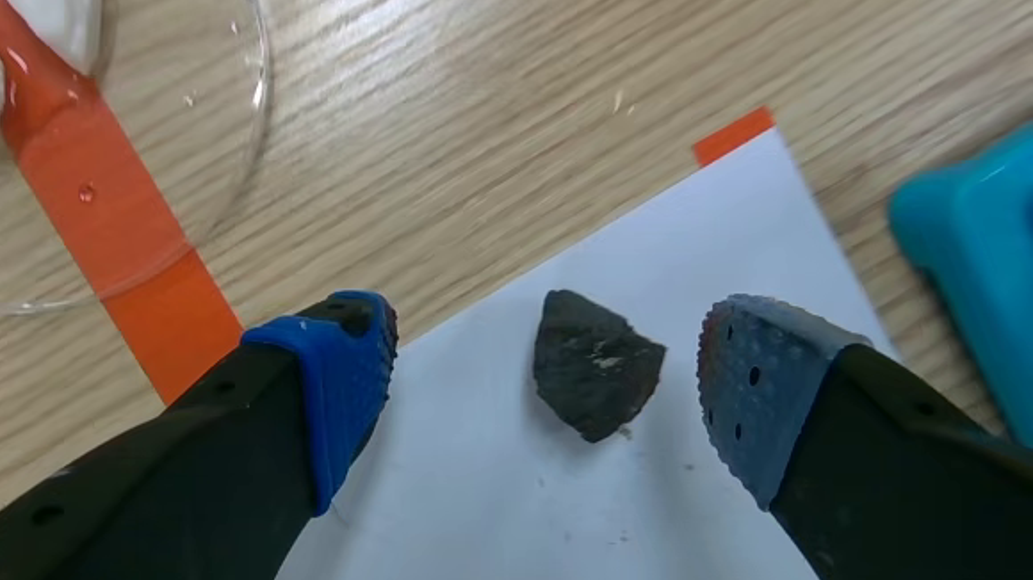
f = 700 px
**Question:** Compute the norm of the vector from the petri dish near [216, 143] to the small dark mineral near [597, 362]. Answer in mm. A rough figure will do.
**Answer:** 84

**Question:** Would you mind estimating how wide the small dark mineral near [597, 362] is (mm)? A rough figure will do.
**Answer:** 25

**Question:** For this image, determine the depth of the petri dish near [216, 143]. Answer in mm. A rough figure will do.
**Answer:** 135

